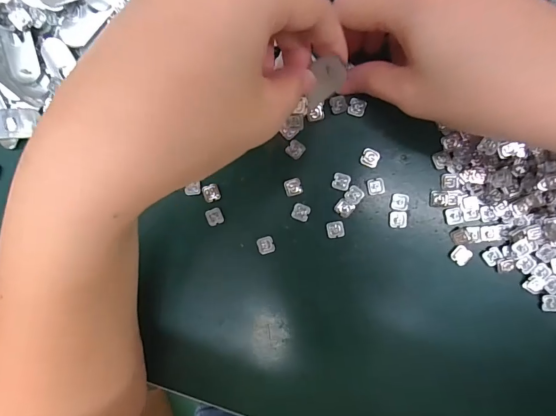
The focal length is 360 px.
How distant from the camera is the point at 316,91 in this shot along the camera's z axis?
186 millimetres

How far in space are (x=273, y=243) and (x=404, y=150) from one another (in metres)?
0.100

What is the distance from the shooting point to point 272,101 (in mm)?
131

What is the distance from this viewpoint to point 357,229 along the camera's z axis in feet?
0.730

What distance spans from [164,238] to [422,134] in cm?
17.3

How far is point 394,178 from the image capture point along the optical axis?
0.723 ft

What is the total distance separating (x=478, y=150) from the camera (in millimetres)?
213

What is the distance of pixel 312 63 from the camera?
0.581 ft

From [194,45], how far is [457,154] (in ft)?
0.567

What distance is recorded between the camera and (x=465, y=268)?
21.9cm

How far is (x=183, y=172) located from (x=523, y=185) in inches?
7.82

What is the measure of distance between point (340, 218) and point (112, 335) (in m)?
0.140

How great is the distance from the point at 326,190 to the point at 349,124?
43mm

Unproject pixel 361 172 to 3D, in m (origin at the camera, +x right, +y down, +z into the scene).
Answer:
(0.052, -0.022, 0.221)

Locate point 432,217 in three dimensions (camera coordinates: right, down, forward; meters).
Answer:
(0.096, 0.006, 0.221)

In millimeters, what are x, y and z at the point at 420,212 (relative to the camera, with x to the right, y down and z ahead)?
(88, 2, 221)

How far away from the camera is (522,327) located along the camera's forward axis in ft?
0.726

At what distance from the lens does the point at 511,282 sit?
0.219m
